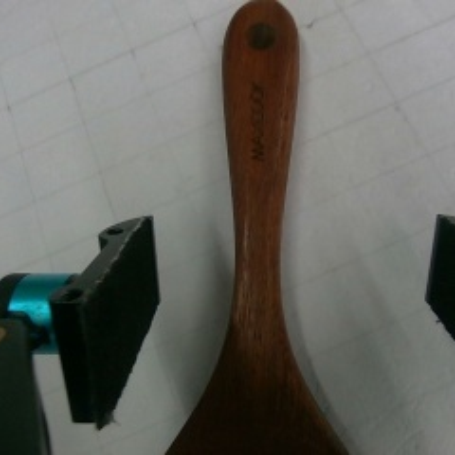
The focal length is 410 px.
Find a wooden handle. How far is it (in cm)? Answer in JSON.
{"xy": [260, 57], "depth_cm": 12.2}
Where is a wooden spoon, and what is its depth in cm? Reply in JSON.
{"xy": [256, 416], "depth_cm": 8.4}
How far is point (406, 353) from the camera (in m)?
0.109
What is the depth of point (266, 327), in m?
0.092
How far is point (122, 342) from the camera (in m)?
0.075
